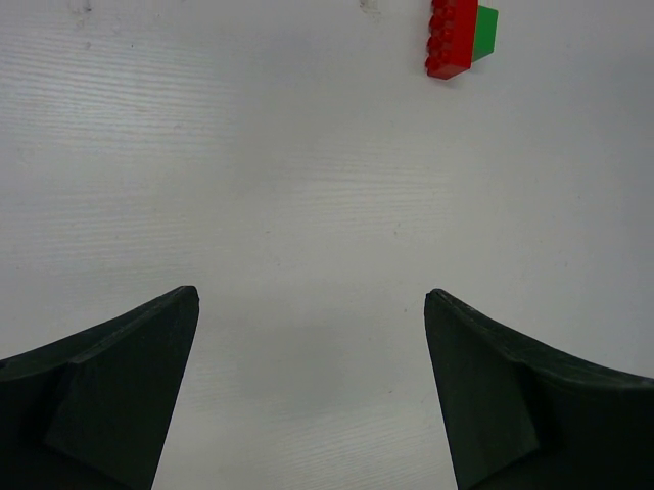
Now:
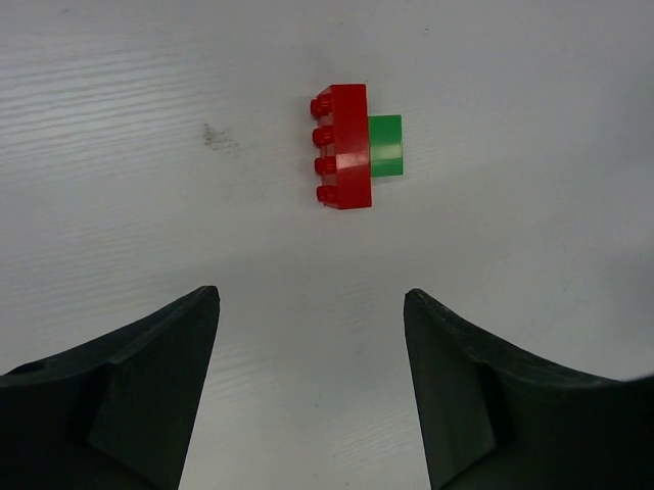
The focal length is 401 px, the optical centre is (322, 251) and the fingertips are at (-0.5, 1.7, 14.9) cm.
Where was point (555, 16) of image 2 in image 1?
out of view
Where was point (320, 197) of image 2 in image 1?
[428, 65]
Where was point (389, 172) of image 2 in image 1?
[484, 51]
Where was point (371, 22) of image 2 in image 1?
out of view
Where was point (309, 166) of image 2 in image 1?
[423, 43]
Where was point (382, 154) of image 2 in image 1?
[481, 38]
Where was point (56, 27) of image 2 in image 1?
out of view
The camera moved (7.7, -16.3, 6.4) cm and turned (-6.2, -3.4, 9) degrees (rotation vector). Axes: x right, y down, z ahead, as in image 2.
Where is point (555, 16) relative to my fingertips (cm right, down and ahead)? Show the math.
In image 1: out of view, so can't triangulate
Estimated depth: about 25.5 cm
Right of the camera: about 15.0 cm
Down from the camera: about -15.2 cm
From the fingertips = (right, down, depth) - fingertips = (15.0, -15.2, 25.5) - (-0.5, 1.7, 14.9) = (15.5, -16.9, 10.6) cm
Would the fingertips close on that exact spot? no
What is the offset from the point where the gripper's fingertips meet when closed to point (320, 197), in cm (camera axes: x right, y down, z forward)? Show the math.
In image 1: (428, 65)
Lens distortion: small
Without the rotation = (428, 65) rotated by (6.2, 3.4, -9) degrees = (425, -12)
Disparity in y = -12 - 197 = -209 px
Pixels from centre = -12 - 251 = -263 px
Depth = (focal length * move down - pixels from centre * move ahead) / disparity = (401 * (-16.3) - (-263) * 6.4) / (-209) = (-6536.3 - (-1683.2)) / (-209) = -4853.1 / (-209) = 23.2 cm
Right of the camera = (x - centre x) * depth / focal length = (320 - 322) * 23.2 / 401 = -0.1 cm
Down from the camera = (y - centre y) * depth / focal length = (197 - 251) * 23.2 / 401 = -3.1 cm
From the fingertips = (right, down, depth) - fingertips = (-0.1, -3.1, 23.2) - (-0.5, 1.7, 14.9) = (0.4, -4.8, 8.3) cm
Would the fingertips close on that exact spot? no
